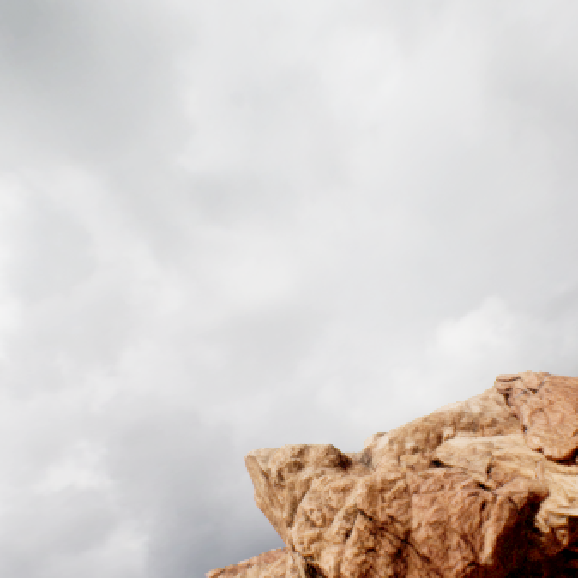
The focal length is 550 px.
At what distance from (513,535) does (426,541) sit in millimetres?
9544

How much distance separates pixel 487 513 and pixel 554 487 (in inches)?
418

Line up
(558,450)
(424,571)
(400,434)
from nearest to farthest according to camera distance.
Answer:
(424,571) < (558,450) < (400,434)

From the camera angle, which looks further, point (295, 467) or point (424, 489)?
point (295, 467)

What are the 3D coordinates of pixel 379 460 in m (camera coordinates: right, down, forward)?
(11.49, 21.67, 65.07)

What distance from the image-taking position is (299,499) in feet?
198

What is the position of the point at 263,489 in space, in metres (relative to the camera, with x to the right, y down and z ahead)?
(-3.12, 26.63, 69.37)

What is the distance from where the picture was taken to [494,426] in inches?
2630

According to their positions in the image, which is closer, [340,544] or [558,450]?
[340,544]

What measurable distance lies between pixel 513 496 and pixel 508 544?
15.5 ft

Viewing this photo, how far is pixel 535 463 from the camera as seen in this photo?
2227 inches

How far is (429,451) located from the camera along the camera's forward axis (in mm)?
64332

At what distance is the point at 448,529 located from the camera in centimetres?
4825

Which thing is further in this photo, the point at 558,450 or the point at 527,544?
the point at 558,450

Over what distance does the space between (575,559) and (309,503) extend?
3003cm

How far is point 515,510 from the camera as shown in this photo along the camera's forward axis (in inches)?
1961

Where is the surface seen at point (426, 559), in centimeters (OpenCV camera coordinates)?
(1306, 2584, 4784)

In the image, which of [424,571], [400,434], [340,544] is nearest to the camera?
[424,571]

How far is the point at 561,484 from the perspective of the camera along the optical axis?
54.1 m

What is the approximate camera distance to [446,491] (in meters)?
51.6

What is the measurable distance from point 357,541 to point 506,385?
116 feet

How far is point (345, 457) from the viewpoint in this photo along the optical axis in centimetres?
6559

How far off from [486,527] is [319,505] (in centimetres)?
1710
